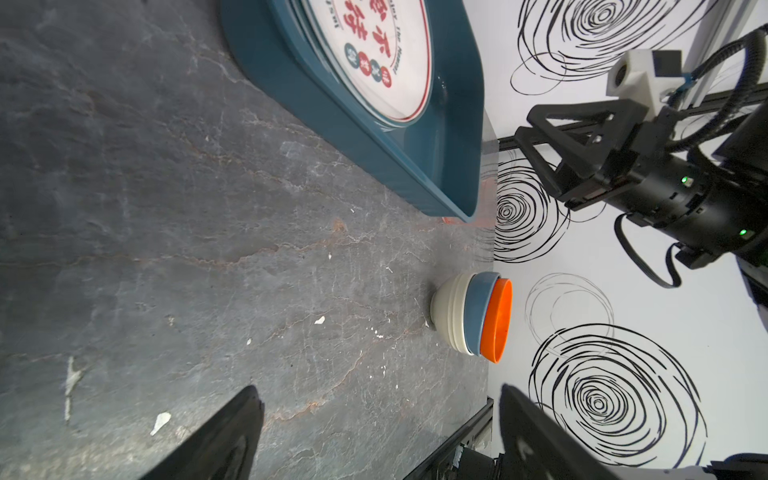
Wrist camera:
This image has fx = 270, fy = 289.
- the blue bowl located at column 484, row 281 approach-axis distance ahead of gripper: 24.6 cm.
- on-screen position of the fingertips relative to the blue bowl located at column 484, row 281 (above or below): Below.
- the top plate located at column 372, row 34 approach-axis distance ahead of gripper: 24.8 cm.
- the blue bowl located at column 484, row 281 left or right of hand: Right.
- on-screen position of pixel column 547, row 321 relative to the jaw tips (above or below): Above.
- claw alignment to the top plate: 0.5 cm left / 14.0 cm up.
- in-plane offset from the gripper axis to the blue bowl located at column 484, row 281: 14.6 cm right / 12.0 cm down.
